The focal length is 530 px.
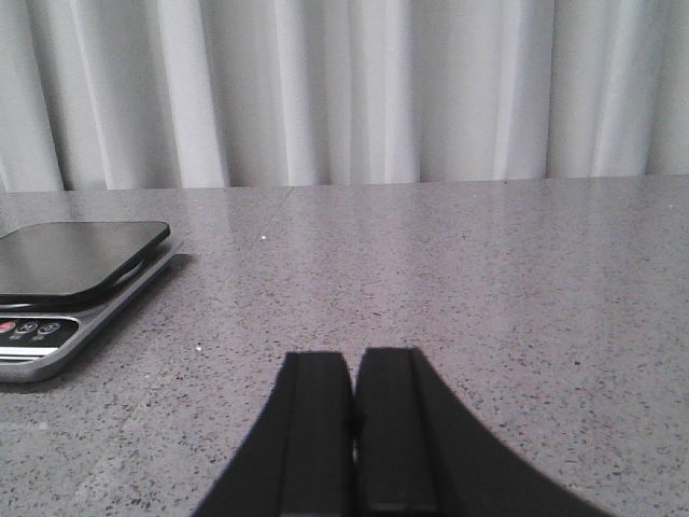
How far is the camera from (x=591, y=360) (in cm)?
30.6

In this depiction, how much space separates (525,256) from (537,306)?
0.301 feet

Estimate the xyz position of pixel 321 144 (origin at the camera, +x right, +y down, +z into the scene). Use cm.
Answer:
(-2.7, -13.6, 71.4)

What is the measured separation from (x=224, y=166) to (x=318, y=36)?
8.30 inches

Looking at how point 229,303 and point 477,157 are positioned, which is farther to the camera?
point 477,157

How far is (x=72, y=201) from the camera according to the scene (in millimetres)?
696

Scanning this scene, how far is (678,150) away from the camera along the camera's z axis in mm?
681

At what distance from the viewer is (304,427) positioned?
0.081 metres

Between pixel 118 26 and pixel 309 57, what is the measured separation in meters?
0.248

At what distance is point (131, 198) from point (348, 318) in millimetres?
449

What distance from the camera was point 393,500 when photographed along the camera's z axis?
0.070 meters

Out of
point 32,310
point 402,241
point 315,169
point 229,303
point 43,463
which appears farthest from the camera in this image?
point 315,169

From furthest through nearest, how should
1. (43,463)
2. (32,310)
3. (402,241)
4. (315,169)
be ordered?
(315,169) → (402,241) → (32,310) → (43,463)

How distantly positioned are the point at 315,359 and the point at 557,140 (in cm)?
67.2

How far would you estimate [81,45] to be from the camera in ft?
2.200

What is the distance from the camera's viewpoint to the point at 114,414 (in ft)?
0.919

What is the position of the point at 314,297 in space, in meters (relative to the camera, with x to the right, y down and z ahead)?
(-0.020, 0.039, 0.397)

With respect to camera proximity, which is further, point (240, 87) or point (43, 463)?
point (240, 87)

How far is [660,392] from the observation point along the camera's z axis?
276 mm

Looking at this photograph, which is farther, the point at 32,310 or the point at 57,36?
the point at 57,36

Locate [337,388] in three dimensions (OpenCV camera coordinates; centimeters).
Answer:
(-0.1, 2.5, 9.2)

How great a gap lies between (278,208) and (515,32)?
348 mm

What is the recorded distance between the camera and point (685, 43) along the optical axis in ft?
2.083
